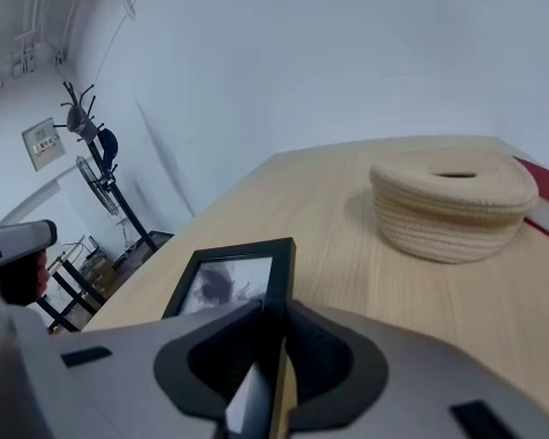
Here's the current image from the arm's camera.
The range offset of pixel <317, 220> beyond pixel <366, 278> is 121 millimetres.
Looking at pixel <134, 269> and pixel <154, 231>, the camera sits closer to pixel <134, 269>.
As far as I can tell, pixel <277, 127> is 766 millimetres from the camera.
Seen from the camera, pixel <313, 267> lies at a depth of 220 millimetres.
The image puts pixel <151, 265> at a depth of 341 millimetres.
